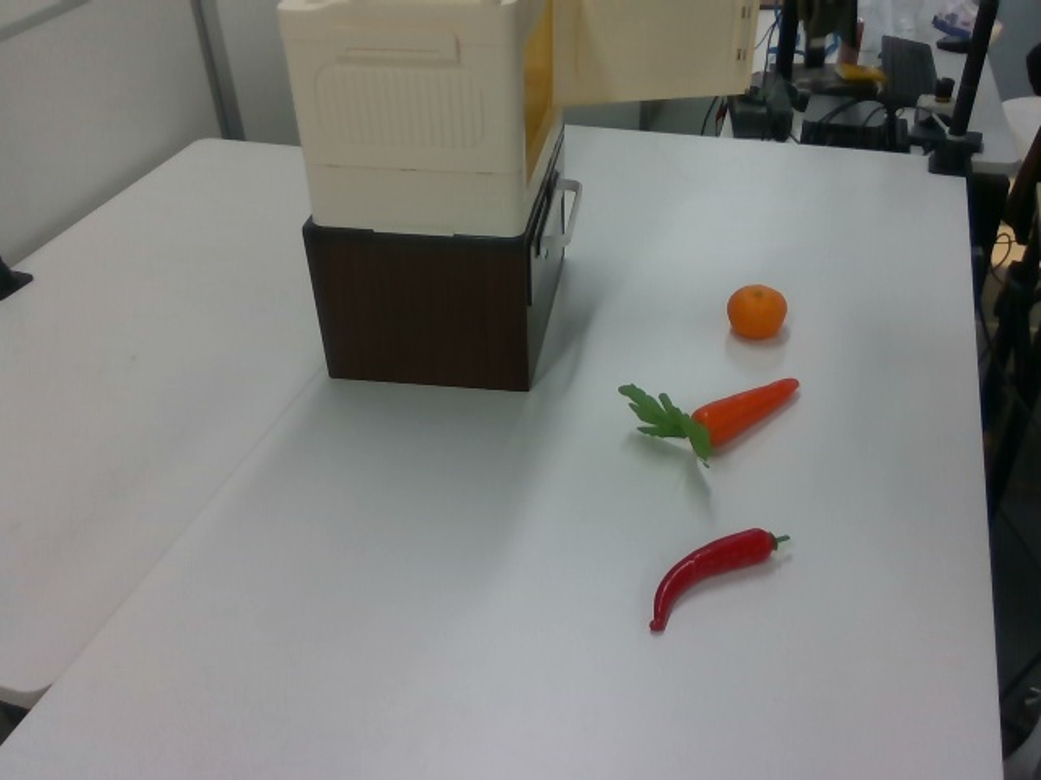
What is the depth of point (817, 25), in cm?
106.3
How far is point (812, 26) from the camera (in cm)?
107.0
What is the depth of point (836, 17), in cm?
105.0
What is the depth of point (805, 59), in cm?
111.8
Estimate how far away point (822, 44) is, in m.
1.101
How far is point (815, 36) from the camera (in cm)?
109.5
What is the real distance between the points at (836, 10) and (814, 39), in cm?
6.0
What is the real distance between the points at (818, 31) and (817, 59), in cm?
4.2
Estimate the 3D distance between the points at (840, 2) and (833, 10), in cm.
1.2
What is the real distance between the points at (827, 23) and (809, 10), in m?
0.024
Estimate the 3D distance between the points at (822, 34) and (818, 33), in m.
0.014
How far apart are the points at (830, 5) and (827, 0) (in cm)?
0.7
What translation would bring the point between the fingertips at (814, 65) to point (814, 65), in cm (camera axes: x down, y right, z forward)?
0.2, -0.2, -0.7
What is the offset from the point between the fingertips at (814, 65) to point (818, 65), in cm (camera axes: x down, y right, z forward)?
0.2, 0.3, -0.7
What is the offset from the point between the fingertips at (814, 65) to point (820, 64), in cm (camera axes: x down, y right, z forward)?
0.2, 0.3, -1.3
